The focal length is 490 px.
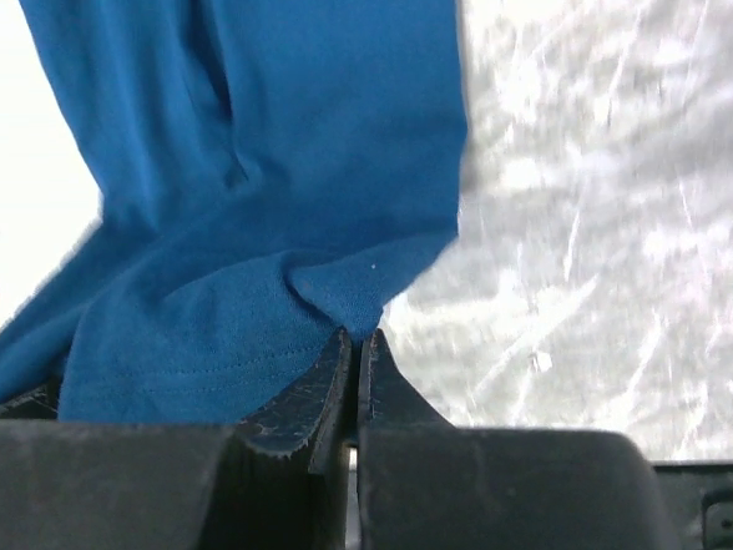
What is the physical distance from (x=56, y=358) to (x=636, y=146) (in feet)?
0.810

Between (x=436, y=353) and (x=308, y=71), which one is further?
(x=436, y=353)

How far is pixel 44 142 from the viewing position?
28.2cm

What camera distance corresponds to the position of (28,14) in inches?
9.43

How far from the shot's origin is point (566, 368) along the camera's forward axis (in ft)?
0.831

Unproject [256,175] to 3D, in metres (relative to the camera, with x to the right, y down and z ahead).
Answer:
(-0.054, -0.048, 0.240)

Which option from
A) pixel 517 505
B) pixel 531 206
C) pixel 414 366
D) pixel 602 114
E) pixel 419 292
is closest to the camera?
pixel 517 505

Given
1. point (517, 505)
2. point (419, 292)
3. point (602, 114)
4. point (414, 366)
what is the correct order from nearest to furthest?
1. point (517, 505)
2. point (602, 114)
3. point (419, 292)
4. point (414, 366)

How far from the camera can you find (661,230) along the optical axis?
0.696 ft

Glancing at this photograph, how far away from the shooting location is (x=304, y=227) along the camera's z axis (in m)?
0.239

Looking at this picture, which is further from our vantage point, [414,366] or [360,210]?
[414,366]

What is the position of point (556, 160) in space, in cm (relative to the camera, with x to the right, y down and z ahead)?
(8.3, -5.0, 21.2)

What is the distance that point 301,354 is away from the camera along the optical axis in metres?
0.158

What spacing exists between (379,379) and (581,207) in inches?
6.21

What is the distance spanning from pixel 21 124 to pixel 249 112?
0.150 metres

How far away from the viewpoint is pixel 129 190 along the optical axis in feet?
0.866

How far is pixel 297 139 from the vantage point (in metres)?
0.231

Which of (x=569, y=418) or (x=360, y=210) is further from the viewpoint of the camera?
(x=569, y=418)

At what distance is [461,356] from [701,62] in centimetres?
16.9

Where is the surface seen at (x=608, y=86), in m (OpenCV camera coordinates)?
(0.098, -0.076, 0.195)

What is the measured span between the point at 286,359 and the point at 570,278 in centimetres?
14.6

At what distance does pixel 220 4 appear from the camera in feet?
0.707

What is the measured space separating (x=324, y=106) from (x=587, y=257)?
5.51 inches
